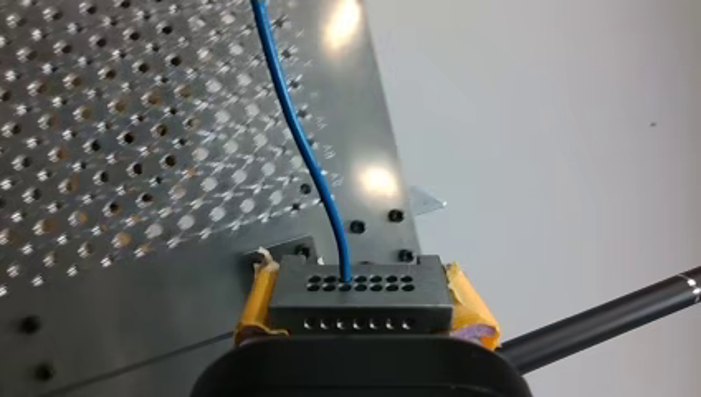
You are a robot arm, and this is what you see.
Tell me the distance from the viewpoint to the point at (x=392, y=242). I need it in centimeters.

35.8 centimeters.

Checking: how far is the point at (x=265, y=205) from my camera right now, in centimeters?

Around 33.5 centimeters.

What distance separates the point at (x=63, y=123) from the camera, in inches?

I'd say 11.9 inches.

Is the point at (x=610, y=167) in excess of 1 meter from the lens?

No.

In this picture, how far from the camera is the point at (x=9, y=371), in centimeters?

About 30.2 centimeters from the camera.

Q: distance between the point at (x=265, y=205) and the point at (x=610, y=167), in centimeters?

roughly 30.9 centimeters

